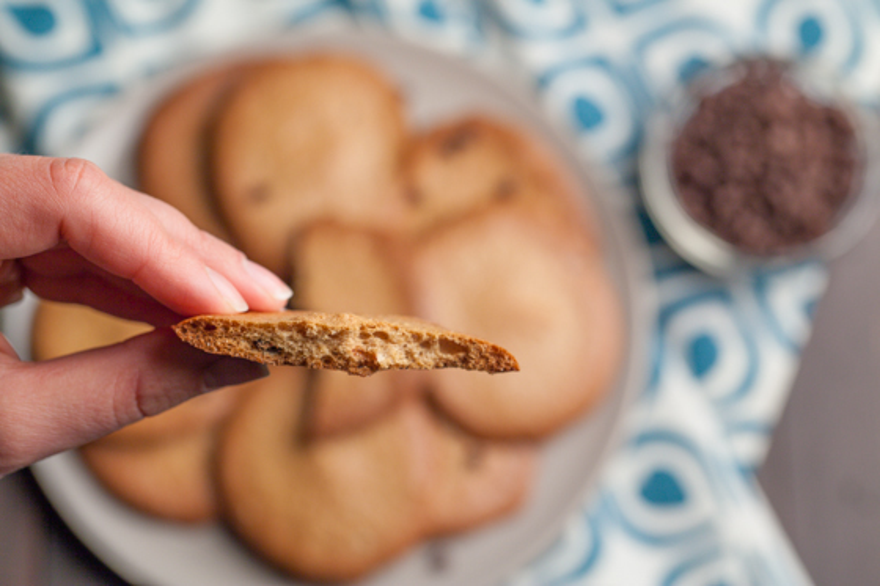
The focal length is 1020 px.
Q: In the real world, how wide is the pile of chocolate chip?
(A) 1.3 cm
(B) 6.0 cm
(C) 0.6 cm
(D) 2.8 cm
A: B
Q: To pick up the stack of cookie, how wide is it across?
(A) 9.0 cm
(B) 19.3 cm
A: B
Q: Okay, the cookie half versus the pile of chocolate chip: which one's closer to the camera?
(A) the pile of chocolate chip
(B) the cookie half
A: B
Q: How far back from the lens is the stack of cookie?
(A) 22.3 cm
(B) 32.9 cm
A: B
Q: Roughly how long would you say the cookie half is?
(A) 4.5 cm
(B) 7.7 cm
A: B
